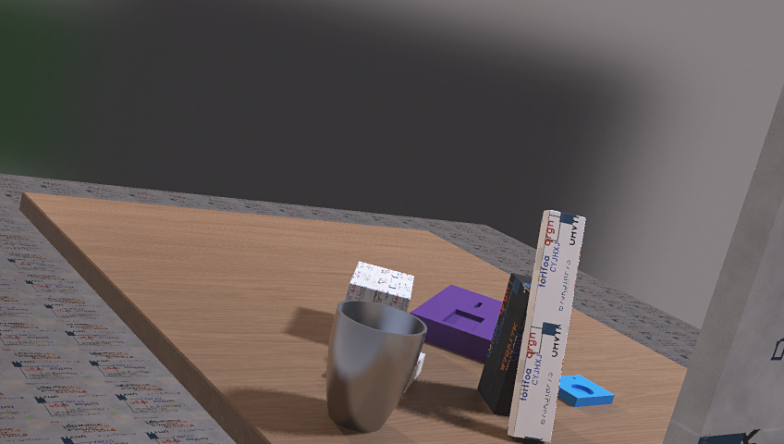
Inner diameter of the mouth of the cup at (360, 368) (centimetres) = 8.4
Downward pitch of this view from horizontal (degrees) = 11
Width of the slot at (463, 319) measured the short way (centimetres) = 4.2
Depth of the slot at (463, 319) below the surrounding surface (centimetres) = 0.7
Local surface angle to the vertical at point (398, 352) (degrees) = 2
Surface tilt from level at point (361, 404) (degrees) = 76
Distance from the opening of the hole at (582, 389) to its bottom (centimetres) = 0.5
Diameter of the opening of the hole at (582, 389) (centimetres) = 2.9
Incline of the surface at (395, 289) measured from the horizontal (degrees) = 1
